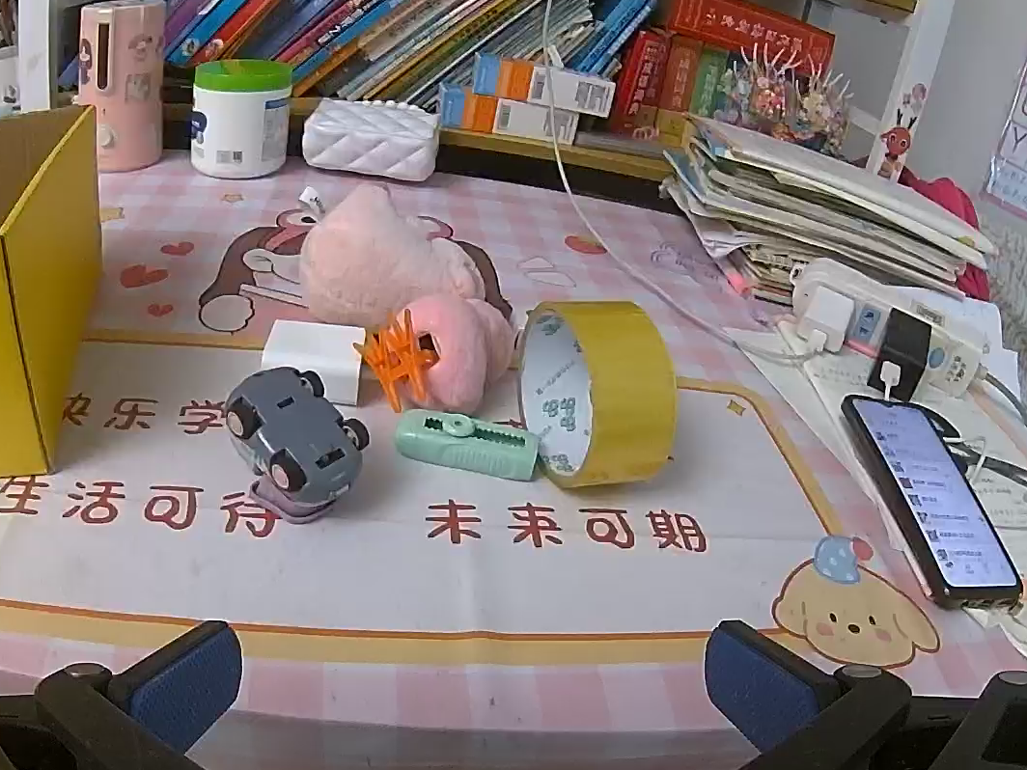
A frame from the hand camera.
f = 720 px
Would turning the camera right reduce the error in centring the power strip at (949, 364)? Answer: Yes
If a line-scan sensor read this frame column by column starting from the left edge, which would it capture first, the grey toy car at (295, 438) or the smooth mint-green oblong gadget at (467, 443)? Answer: The grey toy car
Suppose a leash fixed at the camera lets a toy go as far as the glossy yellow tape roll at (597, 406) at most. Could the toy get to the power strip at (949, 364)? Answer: No
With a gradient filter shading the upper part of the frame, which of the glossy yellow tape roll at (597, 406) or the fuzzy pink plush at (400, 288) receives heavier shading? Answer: The fuzzy pink plush
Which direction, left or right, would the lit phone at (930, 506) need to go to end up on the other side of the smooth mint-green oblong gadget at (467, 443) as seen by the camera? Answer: Left
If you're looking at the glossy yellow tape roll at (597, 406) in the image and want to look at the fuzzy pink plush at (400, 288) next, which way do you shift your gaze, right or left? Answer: Left
